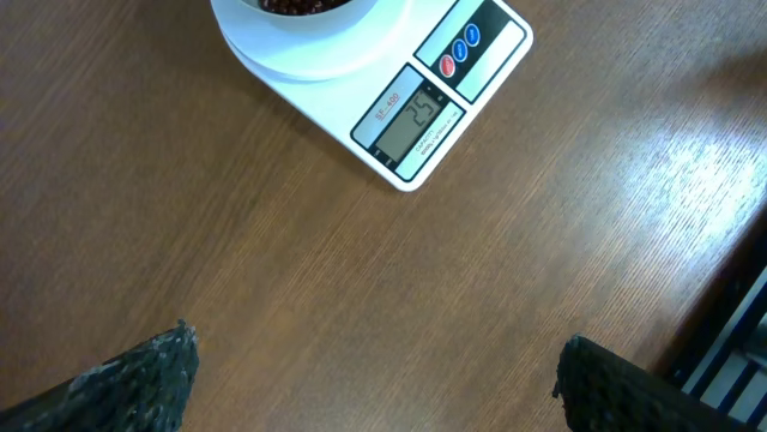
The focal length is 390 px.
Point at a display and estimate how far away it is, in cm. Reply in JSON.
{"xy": [422, 108], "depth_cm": 27.9}
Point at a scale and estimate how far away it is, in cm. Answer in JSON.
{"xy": [392, 78], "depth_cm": 27.8}
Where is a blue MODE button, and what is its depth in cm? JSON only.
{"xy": [472, 35], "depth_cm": 28.0}
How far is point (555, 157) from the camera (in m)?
0.293
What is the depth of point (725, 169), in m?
0.288
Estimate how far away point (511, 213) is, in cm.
29.2
